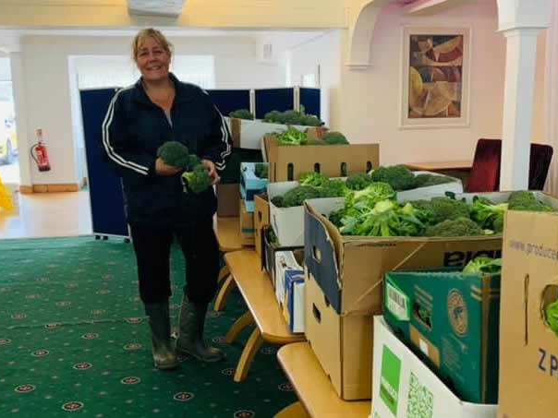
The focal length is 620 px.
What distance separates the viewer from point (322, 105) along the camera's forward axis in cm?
608

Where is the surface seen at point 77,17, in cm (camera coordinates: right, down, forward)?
(-170, -161, 519)

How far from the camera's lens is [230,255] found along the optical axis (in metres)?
2.71

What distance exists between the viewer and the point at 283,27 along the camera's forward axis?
18.2 feet

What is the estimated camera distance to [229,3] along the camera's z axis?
5.40 meters

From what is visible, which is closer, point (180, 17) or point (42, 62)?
point (180, 17)

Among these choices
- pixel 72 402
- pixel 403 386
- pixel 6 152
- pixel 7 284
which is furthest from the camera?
pixel 6 152

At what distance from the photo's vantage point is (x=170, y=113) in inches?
102

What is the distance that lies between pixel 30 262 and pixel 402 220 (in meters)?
4.17

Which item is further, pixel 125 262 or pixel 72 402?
pixel 125 262

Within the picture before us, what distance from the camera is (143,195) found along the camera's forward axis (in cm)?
255

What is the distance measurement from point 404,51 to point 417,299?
498 cm

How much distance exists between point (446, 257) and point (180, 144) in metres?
1.39

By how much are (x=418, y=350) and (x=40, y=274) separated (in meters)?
4.04

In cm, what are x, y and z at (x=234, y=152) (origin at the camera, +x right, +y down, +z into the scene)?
(-27, -34, 375)

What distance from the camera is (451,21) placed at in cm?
579

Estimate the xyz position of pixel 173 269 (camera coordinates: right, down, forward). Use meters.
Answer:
(-0.80, 0.46, 4.67)

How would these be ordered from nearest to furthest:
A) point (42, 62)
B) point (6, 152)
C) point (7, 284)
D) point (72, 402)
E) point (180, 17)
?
point (72, 402), point (7, 284), point (180, 17), point (42, 62), point (6, 152)

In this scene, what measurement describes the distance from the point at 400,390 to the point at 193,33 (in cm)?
847

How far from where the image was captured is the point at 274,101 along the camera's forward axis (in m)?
5.75

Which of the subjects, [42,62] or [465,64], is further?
[42,62]

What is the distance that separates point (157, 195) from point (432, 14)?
4.07 m

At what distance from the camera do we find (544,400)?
83 centimetres
